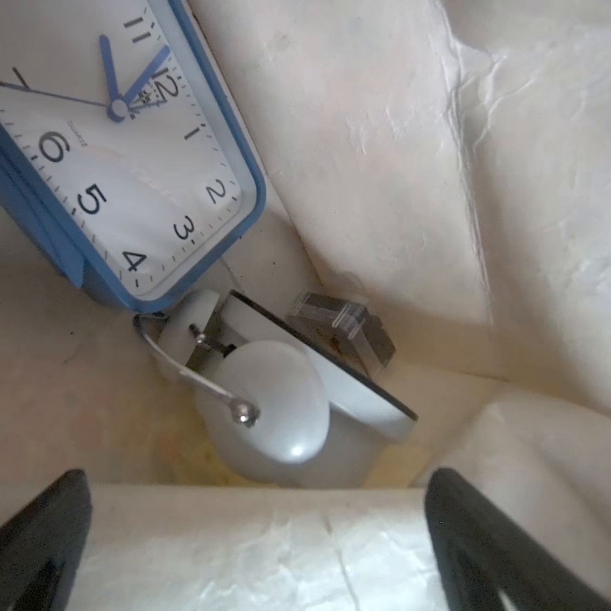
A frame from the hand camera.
After turning the picture upside down, would the blue rectangular alarm clock near 92,134 end up nearer the top edge than the white twin-bell alarm clock near 271,407?
no
Which object has less sideways clearance from the picture's right border, the white twin-bell alarm clock near 271,407 or the blue rectangular alarm clock near 92,134?
the white twin-bell alarm clock
